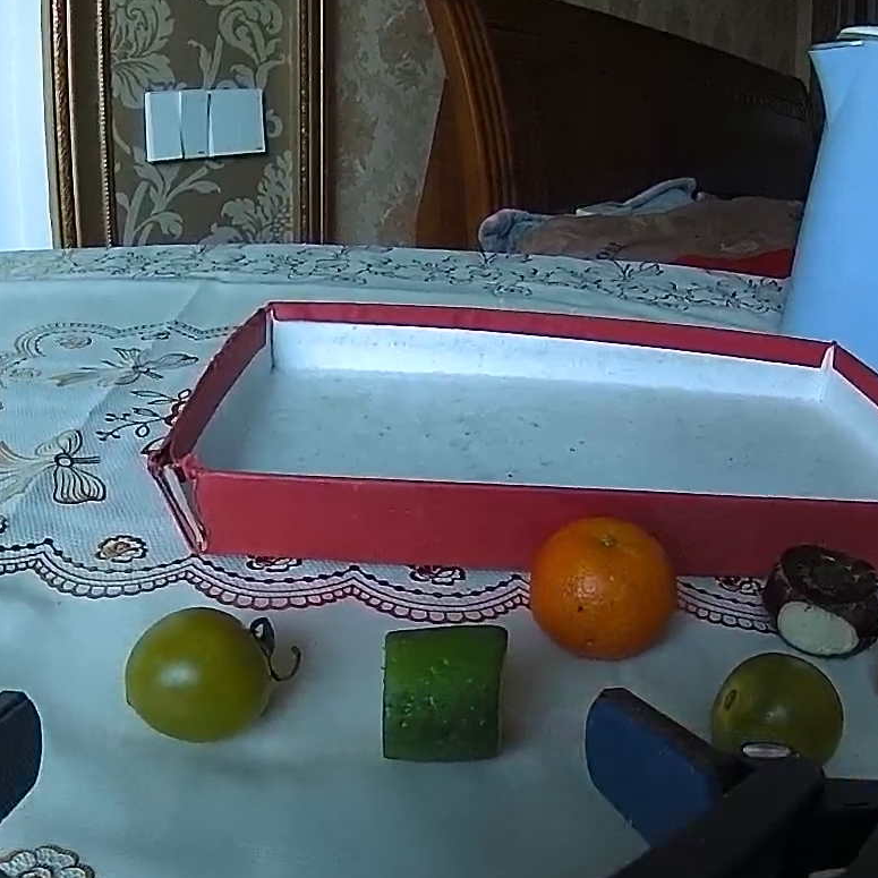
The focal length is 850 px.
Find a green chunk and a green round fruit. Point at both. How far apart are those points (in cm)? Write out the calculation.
Green chunk: at (440, 684), depth ≈ 18.5 cm
Green round fruit: at (774, 700), depth ≈ 17.7 cm
Gap across the image ≈ 8.2 cm
Depth gap = 18.5 - 17.7 = 0.8 cm
Total distance = √(gap across the image² + depth gap²) = √(8.2² + 0.8²) = 8.2 cm
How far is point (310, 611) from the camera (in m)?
0.252
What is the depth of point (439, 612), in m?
0.253
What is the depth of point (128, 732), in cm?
20.4
